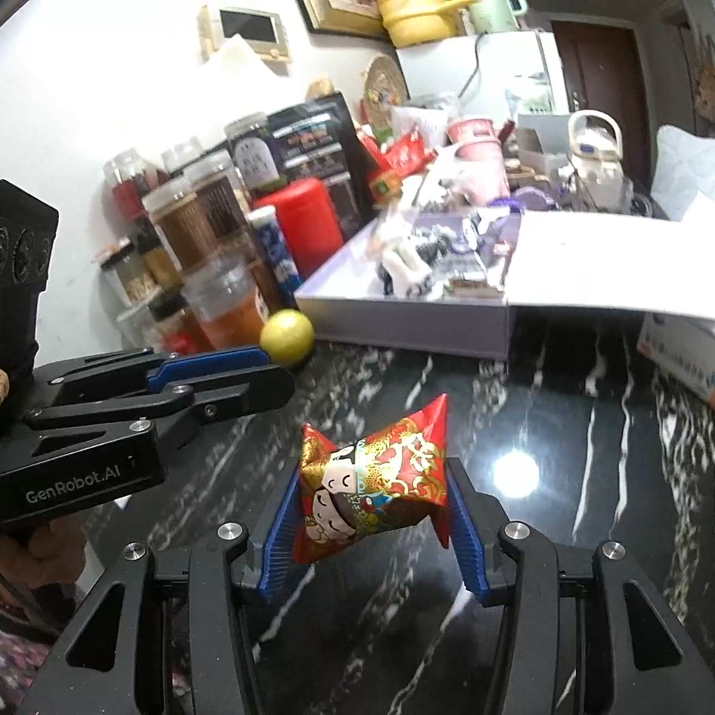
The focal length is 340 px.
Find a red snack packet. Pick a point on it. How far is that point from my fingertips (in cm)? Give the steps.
Where the fingertips would meet: at (376, 468), depth ≈ 12.9 cm
Red snack packet: at (381, 482), depth ≈ 9.6 cm
Ahead = object depth − fingertip depth = 9.6 − 12.9 = -3.3 cm
Right of the fingertips ≈ 0.1 cm
Down from the fingertips ≈ -0.5 cm
Total distance = √(ahead² + right² + down²) = √((-3.3)² + 0.1² + (-0.5)²) = 3.3 cm
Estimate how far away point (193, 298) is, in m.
0.322
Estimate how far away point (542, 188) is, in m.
0.498
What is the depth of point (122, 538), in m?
0.239
